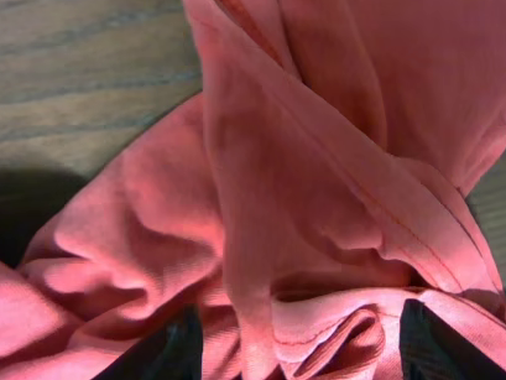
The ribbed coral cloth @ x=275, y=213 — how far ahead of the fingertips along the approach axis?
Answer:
1.4 inches
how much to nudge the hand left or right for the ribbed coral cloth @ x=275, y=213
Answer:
0.3 inches left
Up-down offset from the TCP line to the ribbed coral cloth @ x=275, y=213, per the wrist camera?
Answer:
0.5 inches up
